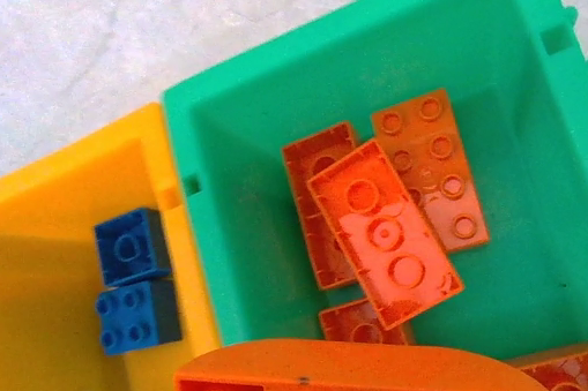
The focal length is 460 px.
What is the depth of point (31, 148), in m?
0.272
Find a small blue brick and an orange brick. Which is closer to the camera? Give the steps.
Small blue brick: at (131, 243), depth ≈ 21.6 cm
Orange brick: at (416, 130), depth ≈ 17.9 cm
Comparison: 17.9 < 21.6
Closer to the camera: orange brick
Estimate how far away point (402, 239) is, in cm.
16.6
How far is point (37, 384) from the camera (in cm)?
19.3
